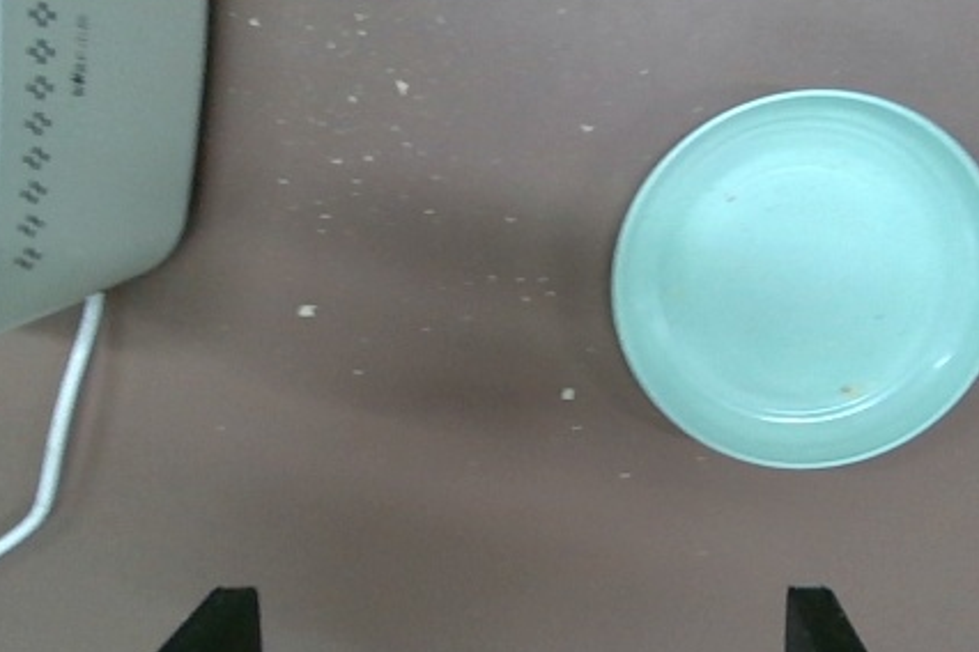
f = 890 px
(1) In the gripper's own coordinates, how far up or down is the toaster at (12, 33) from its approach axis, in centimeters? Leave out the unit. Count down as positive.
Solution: -13.1
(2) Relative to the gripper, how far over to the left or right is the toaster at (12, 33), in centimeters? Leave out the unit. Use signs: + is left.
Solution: +18.5
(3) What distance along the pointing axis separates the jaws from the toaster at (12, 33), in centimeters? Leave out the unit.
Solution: 15.0
